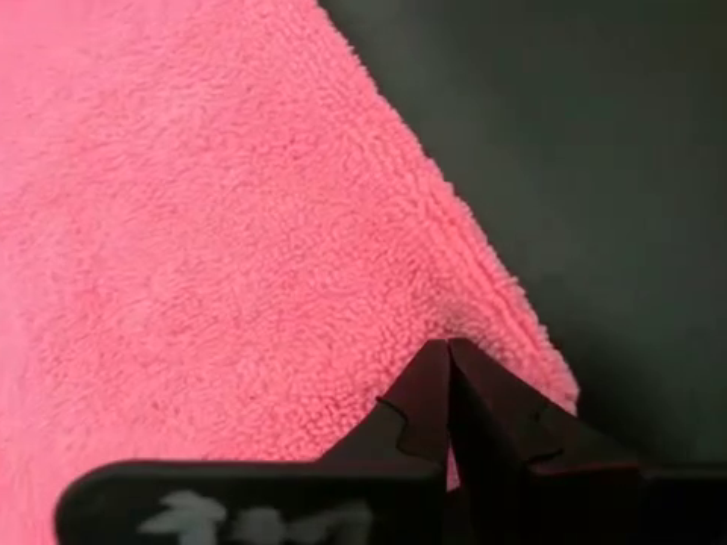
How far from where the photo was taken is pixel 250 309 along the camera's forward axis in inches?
4.93

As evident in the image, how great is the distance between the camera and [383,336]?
113mm

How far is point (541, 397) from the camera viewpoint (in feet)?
0.240

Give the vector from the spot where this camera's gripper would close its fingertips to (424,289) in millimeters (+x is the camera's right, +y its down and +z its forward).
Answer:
(-4, -15, 4)

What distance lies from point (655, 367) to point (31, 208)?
0.175 m

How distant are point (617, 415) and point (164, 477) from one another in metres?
0.094

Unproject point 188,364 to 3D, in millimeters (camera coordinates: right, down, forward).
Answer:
(-44, 23, 127)

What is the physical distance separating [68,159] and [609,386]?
0.162 metres

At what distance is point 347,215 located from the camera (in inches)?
4.82

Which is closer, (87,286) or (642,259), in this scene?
(642,259)

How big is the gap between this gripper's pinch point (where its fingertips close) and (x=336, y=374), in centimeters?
2.5

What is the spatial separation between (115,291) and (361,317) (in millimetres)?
72

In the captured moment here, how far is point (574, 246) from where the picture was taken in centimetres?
10.9

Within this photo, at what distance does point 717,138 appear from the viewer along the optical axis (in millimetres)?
105

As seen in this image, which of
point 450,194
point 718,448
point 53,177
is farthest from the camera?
point 53,177

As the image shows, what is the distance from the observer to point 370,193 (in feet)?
0.400

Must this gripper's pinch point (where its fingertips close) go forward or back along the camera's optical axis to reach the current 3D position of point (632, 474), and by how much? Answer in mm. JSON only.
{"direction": "back", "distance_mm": 73}

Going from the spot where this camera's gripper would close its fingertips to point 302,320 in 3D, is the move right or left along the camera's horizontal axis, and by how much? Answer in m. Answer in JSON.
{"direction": "left", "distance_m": 0.032}

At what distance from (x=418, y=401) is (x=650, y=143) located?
85 mm

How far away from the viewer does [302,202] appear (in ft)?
0.416

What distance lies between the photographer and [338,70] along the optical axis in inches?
5.23

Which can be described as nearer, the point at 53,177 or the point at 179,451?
the point at 179,451

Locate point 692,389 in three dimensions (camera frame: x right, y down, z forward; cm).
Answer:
(6.7, 2.4, 9.5)

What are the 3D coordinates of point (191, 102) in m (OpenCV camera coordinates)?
(-0.049, -0.049, 0.144)

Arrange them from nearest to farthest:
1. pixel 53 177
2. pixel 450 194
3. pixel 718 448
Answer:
pixel 718 448 → pixel 450 194 → pixel 53 177

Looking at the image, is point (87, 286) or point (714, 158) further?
point (87, 286)
